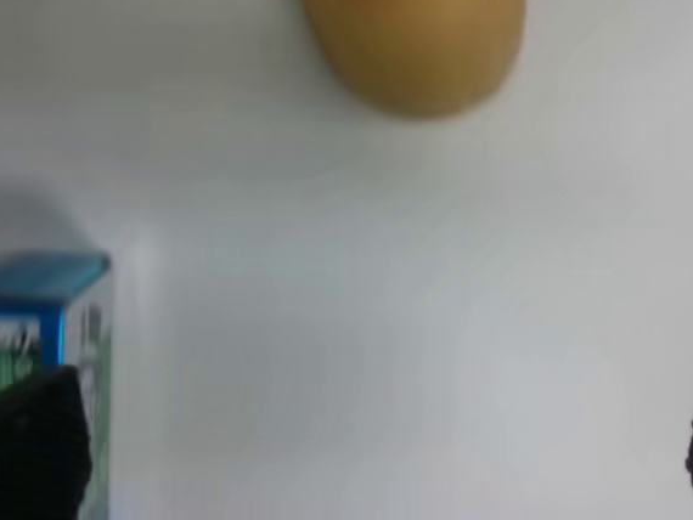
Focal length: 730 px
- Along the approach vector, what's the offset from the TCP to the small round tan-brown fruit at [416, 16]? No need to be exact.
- 9 centimetres
